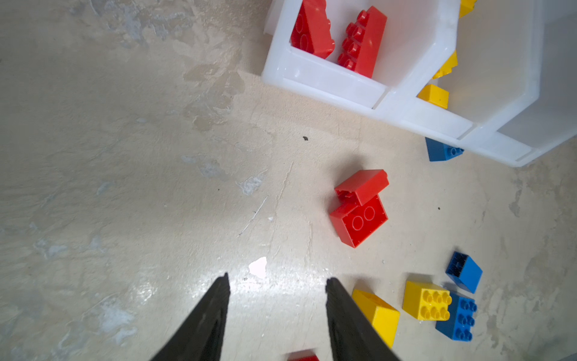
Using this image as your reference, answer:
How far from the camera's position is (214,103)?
0.17 m

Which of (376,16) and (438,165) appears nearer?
(376,16)

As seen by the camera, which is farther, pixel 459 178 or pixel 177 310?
pixel 459 178

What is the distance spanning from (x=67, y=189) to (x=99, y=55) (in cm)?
9.1

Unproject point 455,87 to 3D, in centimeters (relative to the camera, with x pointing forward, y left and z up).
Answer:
(24.0, -21.0, 9.7)

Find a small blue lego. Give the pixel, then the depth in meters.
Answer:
(442, 149), 0.239 meters

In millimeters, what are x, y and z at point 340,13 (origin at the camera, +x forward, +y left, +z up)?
(210, -63, 157)

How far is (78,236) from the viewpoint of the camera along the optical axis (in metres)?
0.14

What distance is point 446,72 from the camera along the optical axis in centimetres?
22.4

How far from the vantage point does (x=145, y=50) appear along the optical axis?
15.5cm

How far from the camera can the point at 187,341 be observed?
0.06 meters

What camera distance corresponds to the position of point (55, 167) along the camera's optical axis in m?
0.14

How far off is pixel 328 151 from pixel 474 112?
16.7cm

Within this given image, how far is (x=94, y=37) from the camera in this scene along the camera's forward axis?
5.68 inches

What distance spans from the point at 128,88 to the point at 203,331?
0.16 m

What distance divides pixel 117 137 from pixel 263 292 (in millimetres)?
166

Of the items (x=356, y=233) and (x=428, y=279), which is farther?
(x=428, y=279)

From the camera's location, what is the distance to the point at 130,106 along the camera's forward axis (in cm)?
15.1
